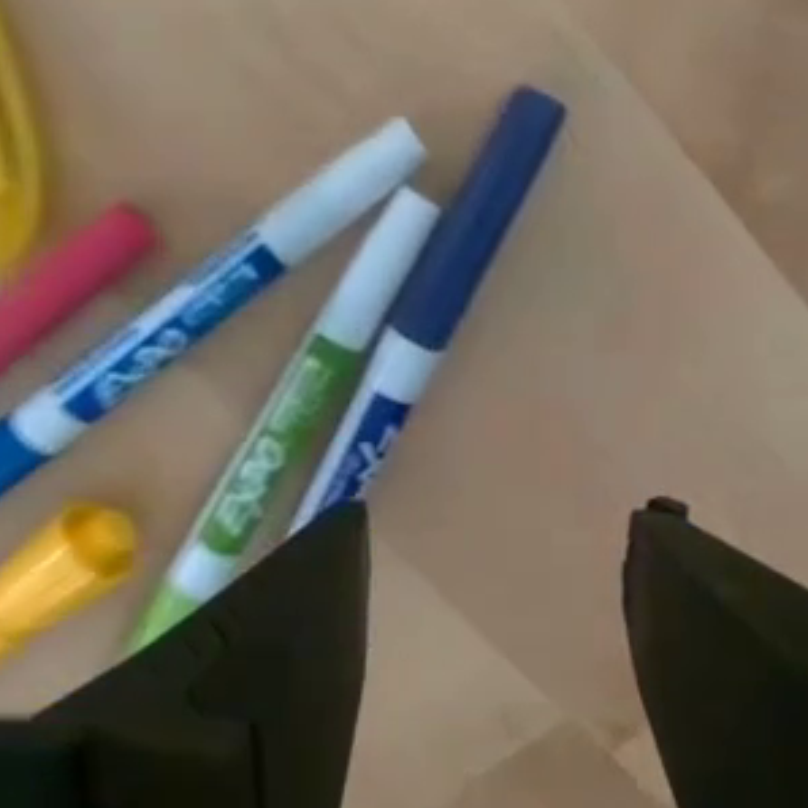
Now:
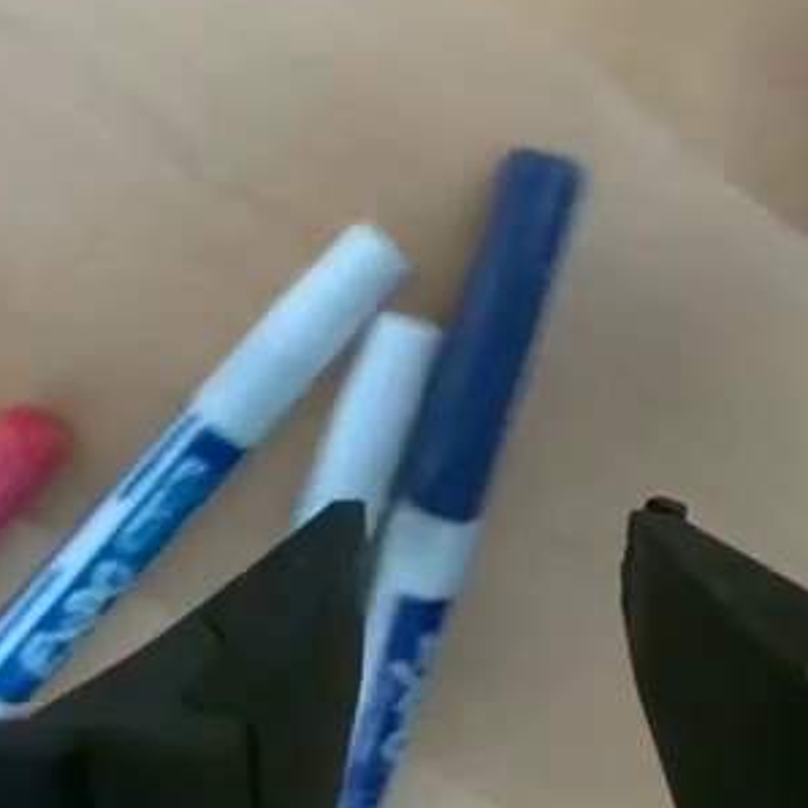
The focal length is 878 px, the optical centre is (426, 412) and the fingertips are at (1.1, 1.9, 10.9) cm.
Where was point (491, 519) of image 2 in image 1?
[454, 351]
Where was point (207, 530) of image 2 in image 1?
[247, 322]
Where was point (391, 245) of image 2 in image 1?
[418, 140]
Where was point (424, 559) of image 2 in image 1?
[398, 371]
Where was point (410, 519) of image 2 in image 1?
[393, 341]
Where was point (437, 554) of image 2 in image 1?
[409, 370]
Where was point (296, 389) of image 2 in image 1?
[332, 230]
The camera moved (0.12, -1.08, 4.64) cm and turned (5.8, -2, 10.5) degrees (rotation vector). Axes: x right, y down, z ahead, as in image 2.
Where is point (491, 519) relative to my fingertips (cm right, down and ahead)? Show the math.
In image 1: (454, 351)
Lens distortion: small
Without the rotation = (454, 351) rotated by (-5.8, 2, -10.5) degrees = (481, 433)
Disparity in y = 433 − 519 = -86 px
Pixels from centre = 433 − 412 = 21 px
Depth = (focal length × move down − pixels from centre × move ahead) ÷ disparity = (878 × (-1.08) − 21 × 4.64) ÷ (-86) = (-948.24 − 97.44) ÷ (-86) = -1045.68 ÷ (-86) = 12.2 cm
Right of the camera = (x − centre x) × depth ÷ focal length = (491 − 426) × 12.2 ÷ 878 = 0.9 cm
Down from the camera = (y − centre y) × depth ÷ focal length = (519 − 412) × 12.2 ÷ 878 = 1.5 cm
Offset = (right, down, depth) − fingertips = (0.9, 1.5, 12.2) − (1.1, 1.9, 10.9) = (-0.2, -0.4, 1.3) cm
Would closing now pinch that exact spot? maybe
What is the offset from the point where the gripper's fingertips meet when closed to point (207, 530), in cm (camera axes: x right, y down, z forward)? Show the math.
In image 1: (247, 322)
Lens distortion: small
Without the rotation = (247, 322) rotated by (-5.8, 2, -10.5) degrees = (274, 442)
Disparity in y = 442 − 530 = -88 px
Pixels from centre = 442 − 412 = 30 px
Depth = (focal length × move down − pixels from centre × move ahead) ÷ disparity = (878 × (-1.08) − 30 × 4.64) ÷ (-88) = (-948.24 − 139.2) ÷ (-88) = -1087.44 ÷ (-88) = 12.4 cm
Right of the camera = (x − centre x) × depth ÷ focal length = (207 − 426) × 12.4 ÷ 878 = -3.1 cm
Down from the camera = (y − centre y) × depth ÷ focal length = (530 − 412) × 12.4 ÷ 878 = 1.7 cm
Offset = (right, down, depth) − fingertips = (-3.1, 1.7, 12.4) − (1.1, 1.9, 10.9) = (-4.2, -0.2, 1.5) cm
Would closing now pinch that exact spot? maybe
